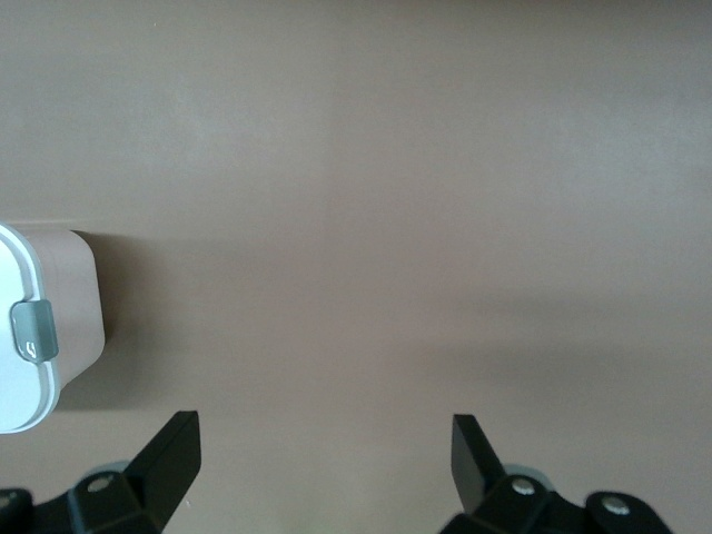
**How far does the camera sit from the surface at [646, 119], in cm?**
53.6 centimetres.

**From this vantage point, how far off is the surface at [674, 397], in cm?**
59.4 centimetres.

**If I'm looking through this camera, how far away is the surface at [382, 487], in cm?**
63.2 centimetres.

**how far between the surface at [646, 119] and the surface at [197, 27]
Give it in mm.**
576 millimetres.

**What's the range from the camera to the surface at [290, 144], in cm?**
55.5 centimetres.

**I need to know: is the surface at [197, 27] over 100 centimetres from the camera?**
No.

